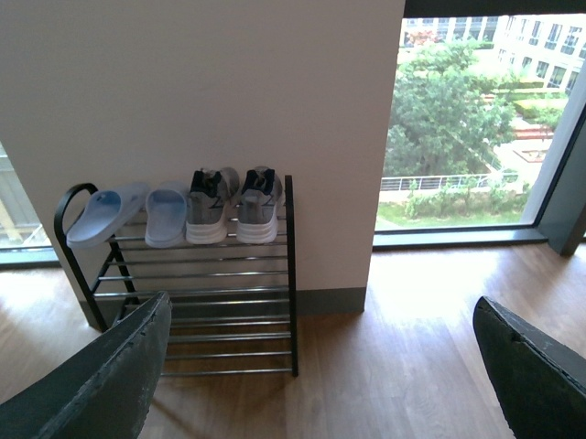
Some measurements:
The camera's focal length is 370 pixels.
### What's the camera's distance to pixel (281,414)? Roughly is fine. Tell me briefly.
About 845 mm.

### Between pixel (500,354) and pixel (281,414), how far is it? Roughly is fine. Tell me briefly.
Straight line: 866 mm.

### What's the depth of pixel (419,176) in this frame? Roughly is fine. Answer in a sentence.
Its depth is about 1300 mm.

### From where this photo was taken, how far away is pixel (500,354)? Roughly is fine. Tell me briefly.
Maybe 88 mm.

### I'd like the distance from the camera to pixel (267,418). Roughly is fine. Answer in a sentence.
The depth is 840 mm.

